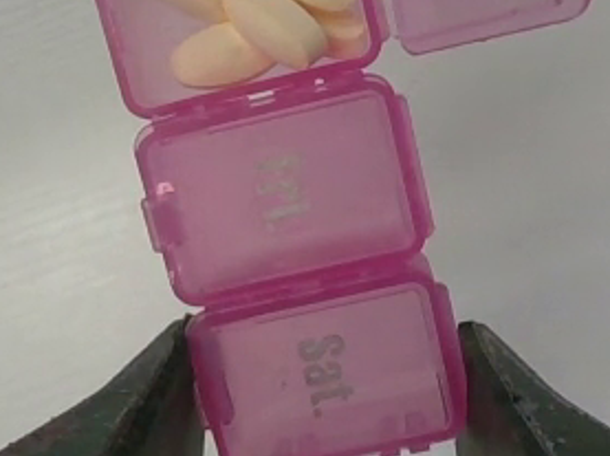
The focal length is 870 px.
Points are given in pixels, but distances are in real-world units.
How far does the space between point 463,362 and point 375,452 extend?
1.9cm

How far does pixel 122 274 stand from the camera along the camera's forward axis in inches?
12.07

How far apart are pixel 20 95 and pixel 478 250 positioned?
0.169m

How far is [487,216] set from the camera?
300 mm

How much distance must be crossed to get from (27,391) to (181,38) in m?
0.219

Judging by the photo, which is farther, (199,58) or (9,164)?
(9,164)

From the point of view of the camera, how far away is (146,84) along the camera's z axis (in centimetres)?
12.4

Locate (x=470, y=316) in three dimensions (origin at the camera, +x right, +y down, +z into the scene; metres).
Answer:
(0.058, 0.031, 0.300)

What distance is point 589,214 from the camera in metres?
0.298

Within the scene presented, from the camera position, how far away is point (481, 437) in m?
0.117

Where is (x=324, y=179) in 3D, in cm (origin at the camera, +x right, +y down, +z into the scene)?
(0.3, -0.7, 12.2)

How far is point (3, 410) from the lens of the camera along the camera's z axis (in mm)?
309

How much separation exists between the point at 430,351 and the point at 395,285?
11mm

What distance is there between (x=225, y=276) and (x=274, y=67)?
3.1cm

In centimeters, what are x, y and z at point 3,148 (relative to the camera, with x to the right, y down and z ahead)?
(-10.5, -2.8, 30.9)

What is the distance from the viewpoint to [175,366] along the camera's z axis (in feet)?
0.398

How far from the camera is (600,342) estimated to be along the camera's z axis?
0.298 m

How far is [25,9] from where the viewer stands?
0.308 m

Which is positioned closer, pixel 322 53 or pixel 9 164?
pixel 322 53

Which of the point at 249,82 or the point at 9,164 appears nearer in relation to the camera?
the point at 249,82

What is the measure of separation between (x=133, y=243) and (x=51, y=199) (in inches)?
1.28
